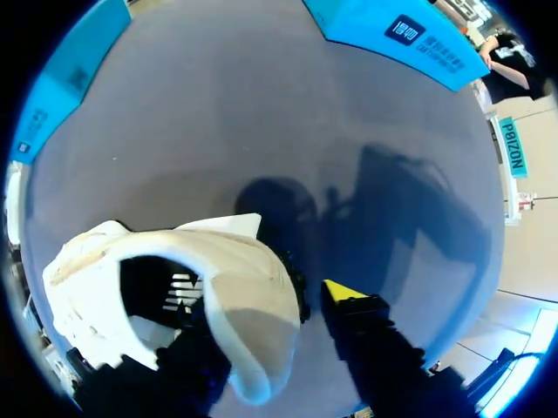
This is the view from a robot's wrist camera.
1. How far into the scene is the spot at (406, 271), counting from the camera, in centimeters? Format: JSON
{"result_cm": 18.2}
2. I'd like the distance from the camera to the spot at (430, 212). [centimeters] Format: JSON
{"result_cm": 19.1}
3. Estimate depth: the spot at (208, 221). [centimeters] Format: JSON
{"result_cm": 13.7}
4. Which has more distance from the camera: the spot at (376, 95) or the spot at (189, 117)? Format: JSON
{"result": "spot at (376, 95)"}
